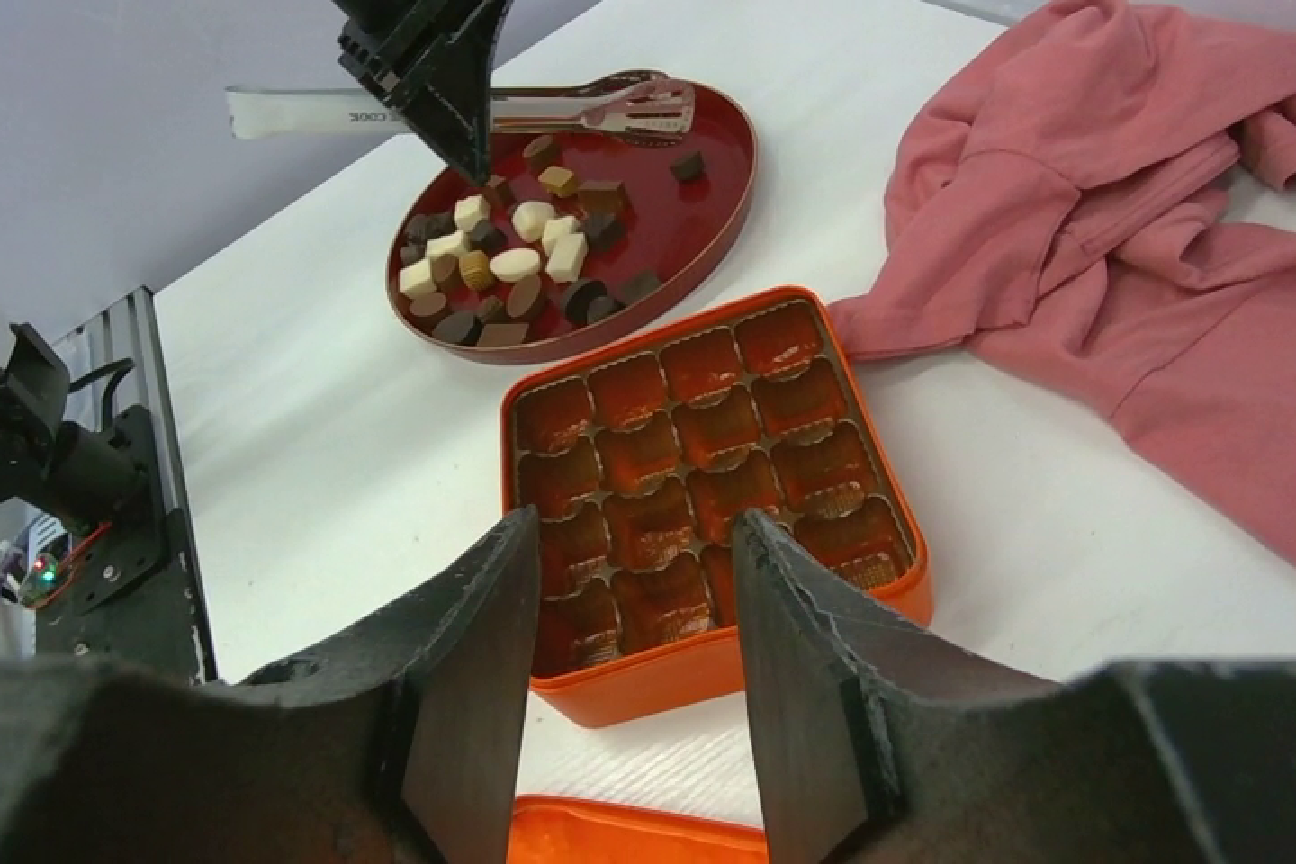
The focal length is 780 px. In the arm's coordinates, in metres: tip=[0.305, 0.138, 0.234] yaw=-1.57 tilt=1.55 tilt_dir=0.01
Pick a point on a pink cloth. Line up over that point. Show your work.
Pink cloth: pixel (1215, 328)
Spot straight below the gripper: (806, 795)
Gap right in the picture ≈ 0.224 m
Gap up in the picture ≈ 0.190 m
Picture right, in the arm's axes = (cos(yaw), sin(yaw)) = (cos(-1.57), sin(-1.57)) = (0.001, -1.000)
Picture up, in the arm's axes = (-sin(yaw), cos(yaw)) = (1.000, 0.001)
Move = gap right · picture right + gap up · picture up = 0.224 · (0.001, -1.000) + 0.190 · (1.000, 0.001) = (0.190, -0.224) m
Target = tip + move = (0.305, 0.138) + (0.190, -0.224) = (0.495, -0.086) m
Distance to move = √(0.190² + (-0.224)²) = 0.294 m
Already lined up (within 0.02 m)? 0.294 ≥ 0.02, so no
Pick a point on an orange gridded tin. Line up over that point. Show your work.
Orange gridded tin: pixel (695, 423)
Spot straight below the gripper: (806, 795)
Gap right in the picture ≈ -0.029 m
Gap up in the picture ≈ 0.174 m
Picture right, in the arm's axes = (cos(yaw), sin(yaw)) = (cos(-1.57), sin(-1.57)) = (0.001, -1.000)
Picture up, in the arm's axes = (-sin(yaw), cos(yaw)) = (1.000, 0.001)
Move = gap right · picture right + gap up · picture up = -0.029 · (0.001, -1.000) + 0.174 · (1.000, 0.001) = (0.174, 0.029) m
Target = tip + move = (0.305, 0.138) + (0.174, 0.029) = (0.479, 0.167) m
Distance to move = √(0.174² + 0.029²) = 0.176 m
Already lined up (within 0.02 m)? 0.176 ≥ 0.02, so no
